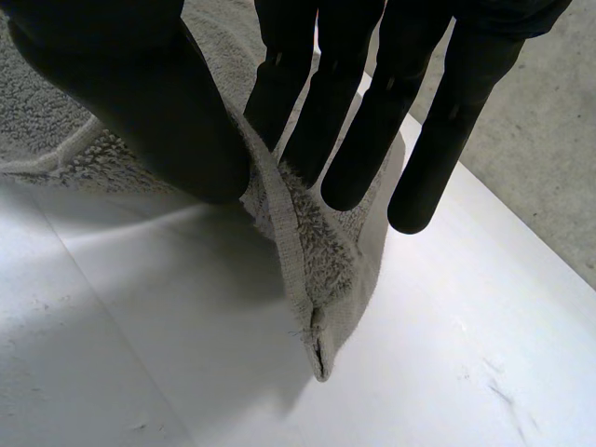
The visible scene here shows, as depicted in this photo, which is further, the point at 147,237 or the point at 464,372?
the point at 464,372

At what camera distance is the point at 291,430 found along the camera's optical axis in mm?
133

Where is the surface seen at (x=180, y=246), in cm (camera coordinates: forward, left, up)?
(15.8, 4.9, -1.1)

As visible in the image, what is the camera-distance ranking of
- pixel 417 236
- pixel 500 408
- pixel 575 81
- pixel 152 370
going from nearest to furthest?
pixel 152 370 < pixel 500 408 < pixel 417 236 < pixel 575 81

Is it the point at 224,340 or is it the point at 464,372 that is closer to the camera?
the point at 224,340

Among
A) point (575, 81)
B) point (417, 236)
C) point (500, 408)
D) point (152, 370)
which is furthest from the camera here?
point (575, 81)

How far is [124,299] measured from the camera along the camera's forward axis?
0.130m

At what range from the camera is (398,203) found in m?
0.126

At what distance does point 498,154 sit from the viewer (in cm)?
54.0

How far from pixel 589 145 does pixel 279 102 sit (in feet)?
1.704

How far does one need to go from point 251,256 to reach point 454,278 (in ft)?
0.590

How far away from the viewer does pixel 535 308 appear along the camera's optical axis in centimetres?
33.2

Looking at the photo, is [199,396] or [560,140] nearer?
[199,396]

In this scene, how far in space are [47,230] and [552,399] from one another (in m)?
0.310

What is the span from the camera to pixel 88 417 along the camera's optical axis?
0.103m

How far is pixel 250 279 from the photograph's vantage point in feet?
0.548

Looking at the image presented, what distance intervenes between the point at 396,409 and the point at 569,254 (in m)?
0.498

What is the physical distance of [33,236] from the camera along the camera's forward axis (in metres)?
0.127

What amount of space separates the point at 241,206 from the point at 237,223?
1.4cm

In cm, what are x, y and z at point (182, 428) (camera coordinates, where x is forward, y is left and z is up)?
(11.4, 3.5, -6.5)

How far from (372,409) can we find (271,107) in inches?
5.24

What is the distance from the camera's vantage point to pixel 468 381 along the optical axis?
0.684 feet

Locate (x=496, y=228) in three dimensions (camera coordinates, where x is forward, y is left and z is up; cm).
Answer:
(43.2, -23.9, -1.0)
